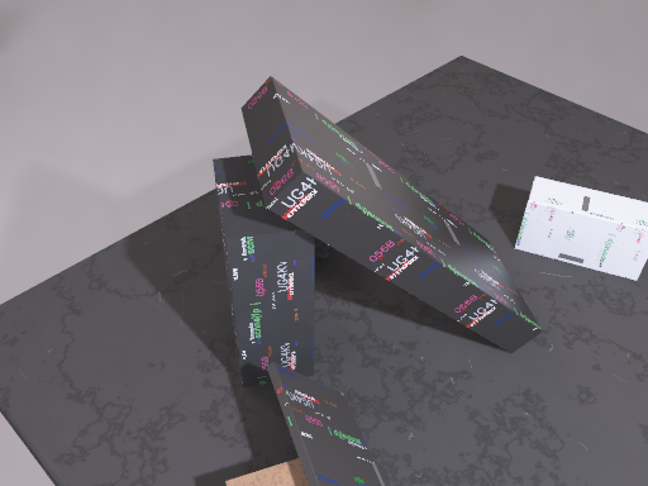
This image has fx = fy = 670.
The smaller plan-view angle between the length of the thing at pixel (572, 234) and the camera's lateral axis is 22°.
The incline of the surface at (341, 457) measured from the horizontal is 49°.
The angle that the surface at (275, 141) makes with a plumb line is 44°.
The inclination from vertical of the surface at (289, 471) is 90°.
